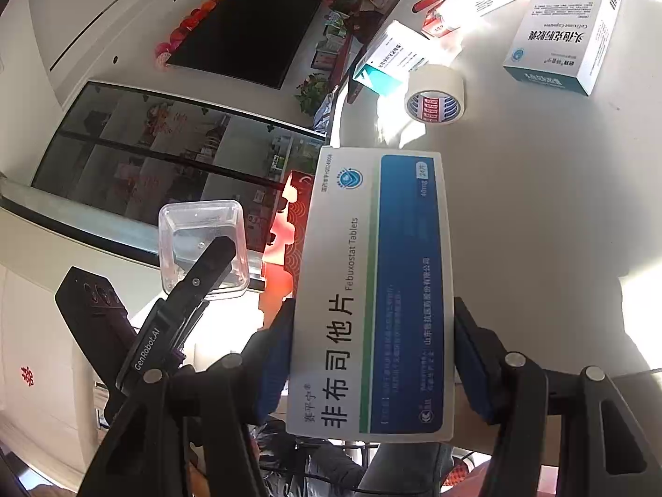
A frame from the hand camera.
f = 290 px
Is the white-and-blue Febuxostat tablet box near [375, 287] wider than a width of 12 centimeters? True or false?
False.

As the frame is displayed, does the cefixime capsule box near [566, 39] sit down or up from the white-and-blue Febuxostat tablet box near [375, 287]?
Up.

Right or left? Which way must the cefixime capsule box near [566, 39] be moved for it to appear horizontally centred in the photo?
Left.

